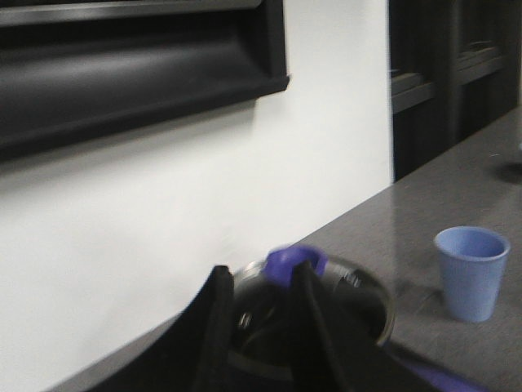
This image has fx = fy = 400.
Along the camera's viewing axis, the light blue ribbed cup seen at <479, 267> is 48.7 centimeters out.
A ruler laid along the light blue ribbed cup seen at <479, 267> would read about 12.2 centimeters.
